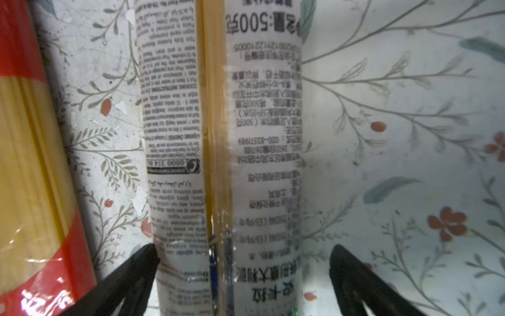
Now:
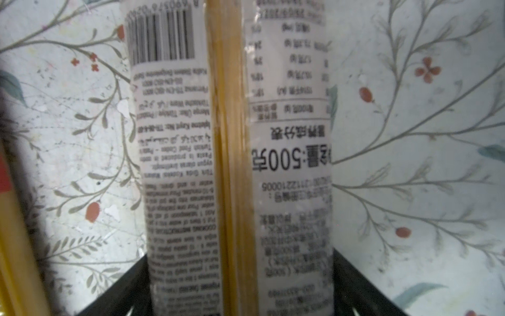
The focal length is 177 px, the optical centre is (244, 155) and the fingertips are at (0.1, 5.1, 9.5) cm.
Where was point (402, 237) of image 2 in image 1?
[377, 132]
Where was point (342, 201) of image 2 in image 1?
[319, 95]
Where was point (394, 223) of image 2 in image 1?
[369, 118]
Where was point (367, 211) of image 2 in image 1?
[343, 105]
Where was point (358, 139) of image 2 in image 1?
[335, 36]
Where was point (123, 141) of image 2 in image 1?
[130, 45]
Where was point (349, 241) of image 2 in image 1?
[325, 134]
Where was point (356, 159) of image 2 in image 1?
[333, 55]
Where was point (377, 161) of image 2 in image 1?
[353, 57]
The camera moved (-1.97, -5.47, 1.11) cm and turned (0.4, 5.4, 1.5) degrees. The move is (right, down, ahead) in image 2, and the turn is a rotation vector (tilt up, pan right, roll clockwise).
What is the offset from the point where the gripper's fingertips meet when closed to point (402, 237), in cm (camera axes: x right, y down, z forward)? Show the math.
Match in image 1: (377, 132)
Lens distortion: small
Corrected for the turn = (377, 132) rotated by (-0.4, -5.4, -1.5) degrees = (352, 132)
Disparity in y = 132 − 237 = -105 px
Pixels from centre = 132 − 155 = -23 px
Depth = (focal length × move down − pixels from centre × move ahead) / disparity = (177 × (-5.47) − (-23) × 1.11) / (-105) = (-968.19 − (-25.53)) / (-105) = -942.66 / (-105) = 9.0 cm
Right of the camera ≈ 8.0 cm
Down from the camera ≈ 3.9 cm
From the fingertips = (right, down, depth) − fingertips = (8.0, 3.9, 9.0) − (0.1, 5.1, 9.5) = (7.9, -1.2, -0.5) cm
Between the fingers? no
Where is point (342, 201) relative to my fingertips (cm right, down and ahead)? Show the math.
Match in image 1: (319, 95)
Lens distortion: small
Corrected for the turn = (319, 95) rotated by (-0.4, -5.4, -1.5) degrees = (298, 97)
Disparity in y = 97 − 201 = -104 px
Pixels from centre = 97 − 155 = -58 px
Depth = (focal length × move down − pixels from centre × move ahead) / disparity = (177 × (-5.47) − (-58) × 1.11) / (-104) = (-968.19 − (-64.38)) / (-104) = -903.81 / (-104) = 8.7 cm
Right of the camera ≈ 4.8 cm
Down from the camera ≈ 2.1 cm
From the fingertips = (right, down, depth) − fingertips = (4.8, 2.1, 8.7) − (0.1, 5.1, 9.5) = (4.7, -3.0, -0.8) cm
Between the fingers? no
